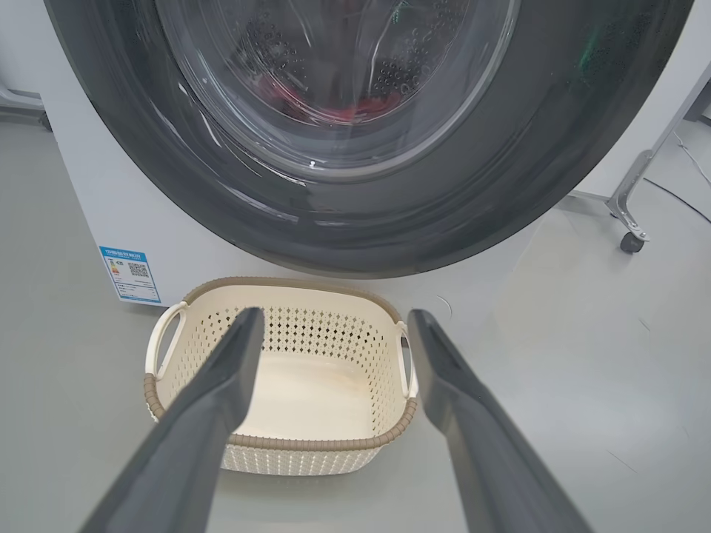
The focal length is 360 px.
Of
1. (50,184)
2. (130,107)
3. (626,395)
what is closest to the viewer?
(130,107)

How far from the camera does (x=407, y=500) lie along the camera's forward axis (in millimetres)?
440

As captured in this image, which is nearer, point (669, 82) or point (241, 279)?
point (241, 279)

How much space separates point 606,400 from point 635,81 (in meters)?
0.56

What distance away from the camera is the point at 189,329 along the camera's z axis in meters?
0.44

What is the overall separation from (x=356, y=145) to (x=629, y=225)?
92.7cm

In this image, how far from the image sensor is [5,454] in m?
0.40

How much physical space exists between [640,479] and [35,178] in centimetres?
124.9

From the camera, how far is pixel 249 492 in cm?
41.4

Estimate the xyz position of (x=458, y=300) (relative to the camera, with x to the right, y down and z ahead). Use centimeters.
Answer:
(14.6, 5.1, 53.1)

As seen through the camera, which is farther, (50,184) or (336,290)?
(50,184)

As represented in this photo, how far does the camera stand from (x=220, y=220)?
0.37 meters

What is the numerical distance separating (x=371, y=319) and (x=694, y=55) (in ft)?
3.12

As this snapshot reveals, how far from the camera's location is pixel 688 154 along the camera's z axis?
5.824ft

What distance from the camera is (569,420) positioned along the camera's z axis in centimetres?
56.9

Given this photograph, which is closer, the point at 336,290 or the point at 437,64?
the point at 437,64

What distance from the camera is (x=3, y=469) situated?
0.39 metres

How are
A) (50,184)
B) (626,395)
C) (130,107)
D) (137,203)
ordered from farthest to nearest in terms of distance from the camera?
(50,184), (626,395), (137,203), (130,107)

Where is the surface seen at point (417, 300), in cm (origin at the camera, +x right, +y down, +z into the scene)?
(8.6, 5.0, 52.9)

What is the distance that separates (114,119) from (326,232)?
23.1cm

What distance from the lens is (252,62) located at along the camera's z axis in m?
0.36

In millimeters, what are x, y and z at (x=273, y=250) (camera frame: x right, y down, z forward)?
(-86, -15, 377)

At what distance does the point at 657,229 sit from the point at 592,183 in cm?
28.1
